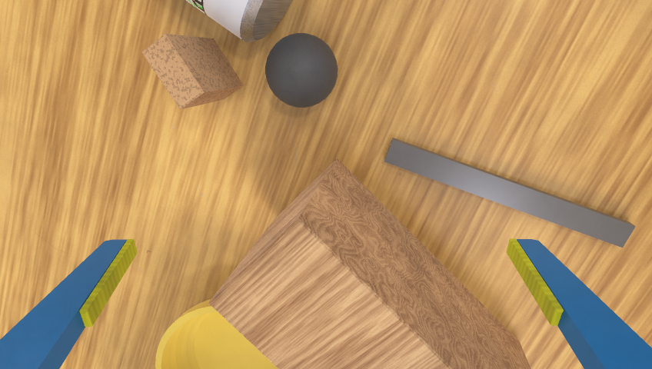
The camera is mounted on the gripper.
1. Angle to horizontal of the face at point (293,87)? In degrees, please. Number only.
23
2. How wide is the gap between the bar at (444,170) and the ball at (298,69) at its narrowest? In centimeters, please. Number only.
4.6
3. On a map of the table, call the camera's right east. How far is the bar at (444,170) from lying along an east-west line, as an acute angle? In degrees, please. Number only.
18
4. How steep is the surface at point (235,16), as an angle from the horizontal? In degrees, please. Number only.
37
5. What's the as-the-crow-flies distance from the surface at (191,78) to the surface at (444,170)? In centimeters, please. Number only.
14.9
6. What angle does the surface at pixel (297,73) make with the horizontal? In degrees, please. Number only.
8
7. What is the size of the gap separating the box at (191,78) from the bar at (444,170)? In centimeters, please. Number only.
9.6
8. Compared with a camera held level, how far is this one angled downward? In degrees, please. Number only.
71
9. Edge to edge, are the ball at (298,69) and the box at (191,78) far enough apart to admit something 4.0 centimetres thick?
no
